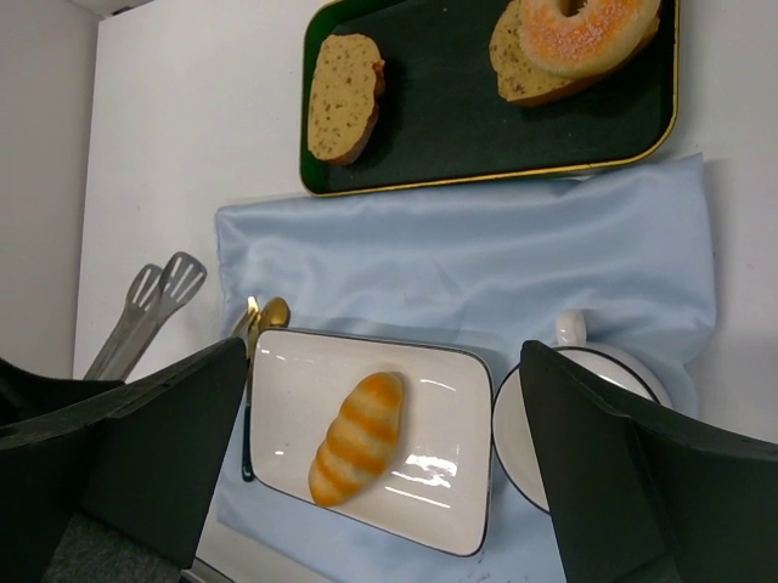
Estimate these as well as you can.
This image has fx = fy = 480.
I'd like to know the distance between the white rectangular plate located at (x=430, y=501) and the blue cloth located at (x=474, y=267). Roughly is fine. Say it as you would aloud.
seven inches
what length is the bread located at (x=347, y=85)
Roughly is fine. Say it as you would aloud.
four inches
